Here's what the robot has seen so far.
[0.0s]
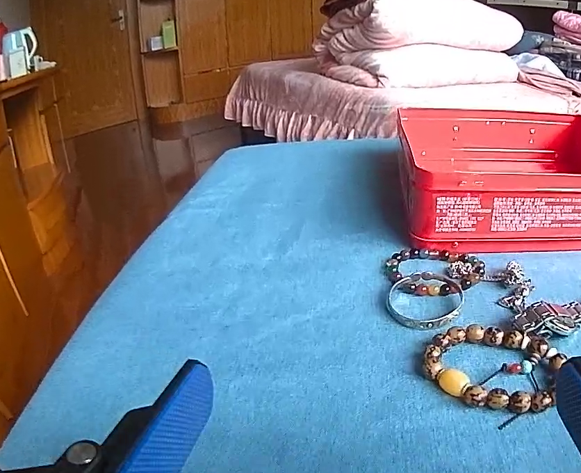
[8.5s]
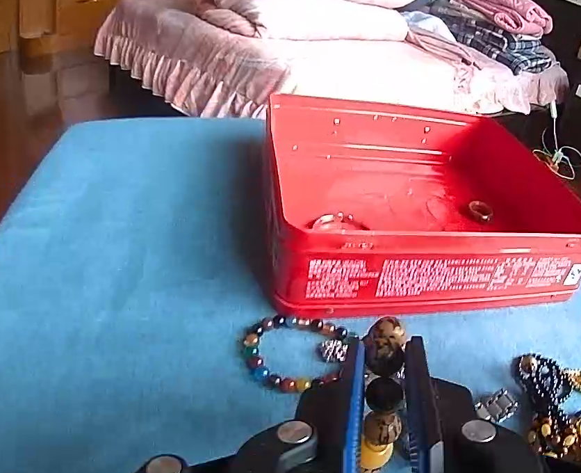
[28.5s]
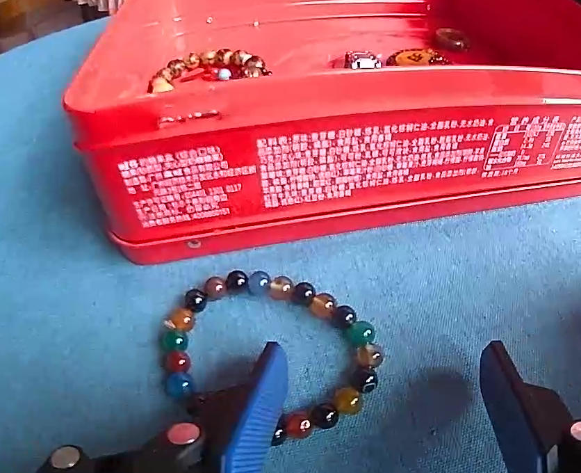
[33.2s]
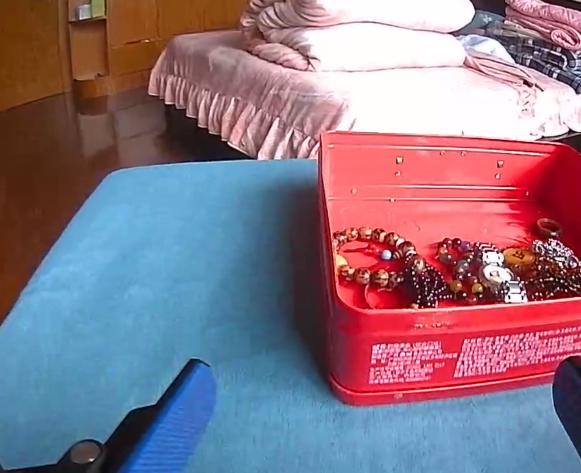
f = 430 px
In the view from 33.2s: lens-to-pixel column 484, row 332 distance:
0.2 meters
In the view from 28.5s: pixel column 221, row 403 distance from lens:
0.1 meters
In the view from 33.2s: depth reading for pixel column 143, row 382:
0.2 meters
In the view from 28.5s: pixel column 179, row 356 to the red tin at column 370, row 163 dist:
0.1 meters
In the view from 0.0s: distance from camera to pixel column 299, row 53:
3.5 meters
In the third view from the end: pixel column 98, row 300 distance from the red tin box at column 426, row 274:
0.2 meters
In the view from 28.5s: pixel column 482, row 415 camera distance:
0.1 meters
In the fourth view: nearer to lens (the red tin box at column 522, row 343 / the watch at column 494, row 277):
the red tin box
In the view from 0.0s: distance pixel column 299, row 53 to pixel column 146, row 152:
1.6 meters
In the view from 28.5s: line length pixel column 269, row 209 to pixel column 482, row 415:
0.1 meters
